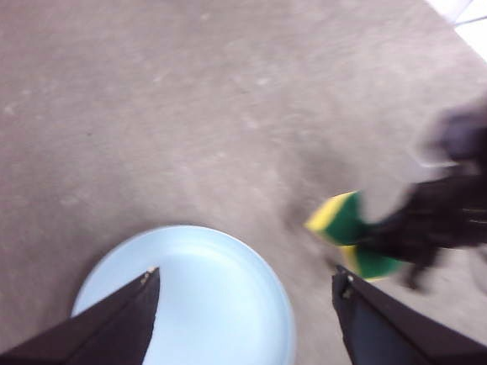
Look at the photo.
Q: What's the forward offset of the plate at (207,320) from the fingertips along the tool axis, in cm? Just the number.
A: 19.6
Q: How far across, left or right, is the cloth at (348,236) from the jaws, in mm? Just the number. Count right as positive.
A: 114
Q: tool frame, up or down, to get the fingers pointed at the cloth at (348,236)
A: down
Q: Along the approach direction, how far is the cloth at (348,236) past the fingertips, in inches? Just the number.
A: 10.7
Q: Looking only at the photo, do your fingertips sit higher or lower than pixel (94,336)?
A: higher
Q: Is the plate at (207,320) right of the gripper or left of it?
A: left
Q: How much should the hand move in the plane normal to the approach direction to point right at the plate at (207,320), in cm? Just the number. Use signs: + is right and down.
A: -3.9, 16.7
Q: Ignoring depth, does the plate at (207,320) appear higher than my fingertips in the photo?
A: no
